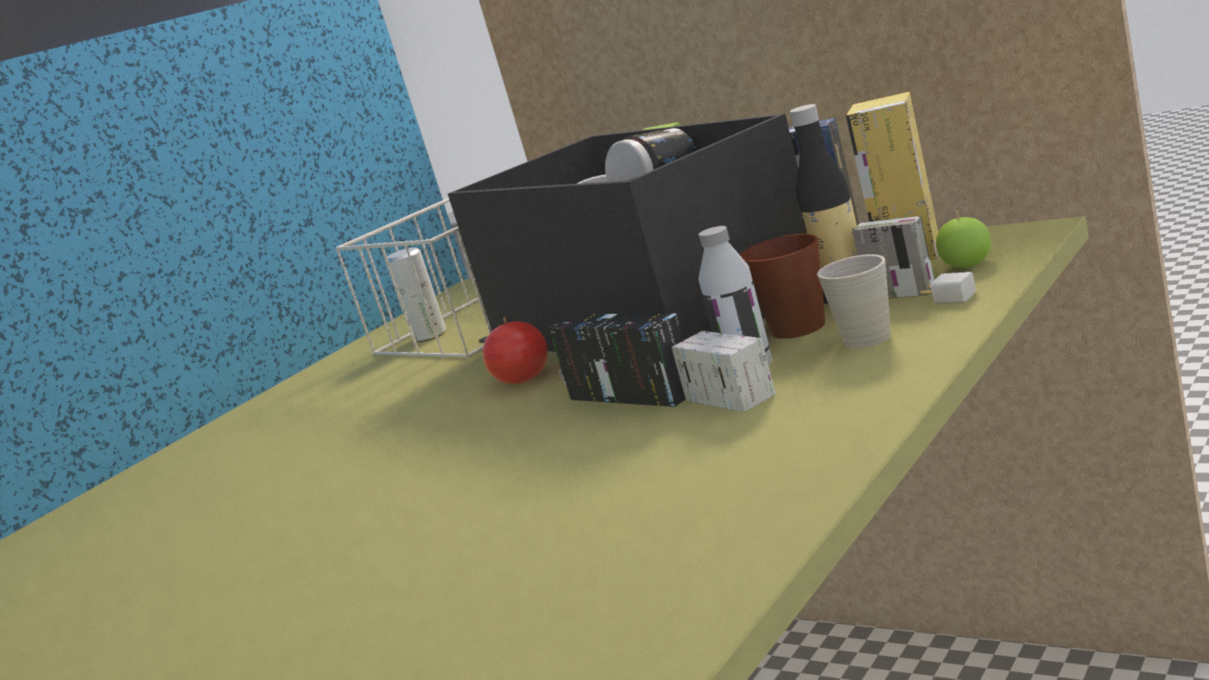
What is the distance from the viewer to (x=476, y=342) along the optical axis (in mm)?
1735

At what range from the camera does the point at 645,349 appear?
50.06 inches

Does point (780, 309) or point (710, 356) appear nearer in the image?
point (710, 356)

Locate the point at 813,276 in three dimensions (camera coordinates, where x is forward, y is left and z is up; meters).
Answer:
(1.357, -0.231, 0.070)

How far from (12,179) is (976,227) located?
46.09 inches

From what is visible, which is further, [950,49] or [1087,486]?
[1087,486]

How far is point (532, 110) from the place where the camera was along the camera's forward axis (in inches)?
89.33

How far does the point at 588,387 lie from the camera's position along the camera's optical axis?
1359 mm

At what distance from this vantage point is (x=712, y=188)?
1.407 meters

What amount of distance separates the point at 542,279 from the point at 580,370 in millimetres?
217

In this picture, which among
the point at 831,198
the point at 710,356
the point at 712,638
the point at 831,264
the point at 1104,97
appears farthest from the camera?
the point at 1104,97

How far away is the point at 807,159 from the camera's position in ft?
4.624

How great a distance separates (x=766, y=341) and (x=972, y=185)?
70.4 centimetres

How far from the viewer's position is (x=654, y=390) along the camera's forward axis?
1288mm

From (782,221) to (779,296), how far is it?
0.160 meters

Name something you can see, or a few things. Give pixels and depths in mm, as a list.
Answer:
- box [898,253]: 1386 mm

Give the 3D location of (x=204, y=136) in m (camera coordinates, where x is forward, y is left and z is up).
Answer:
(1.740, 0.569, 0.289)

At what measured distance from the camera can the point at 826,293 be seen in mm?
1285
